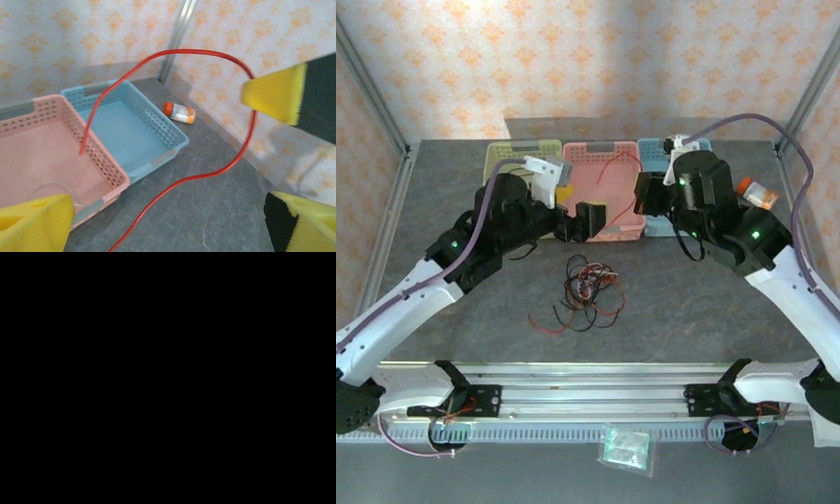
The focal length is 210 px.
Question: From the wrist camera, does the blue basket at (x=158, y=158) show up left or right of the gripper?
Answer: The blue basket at (x=158, y=158)? left.

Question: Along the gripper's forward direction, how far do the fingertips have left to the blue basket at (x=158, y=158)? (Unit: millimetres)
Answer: 317 mm from the fingertips.

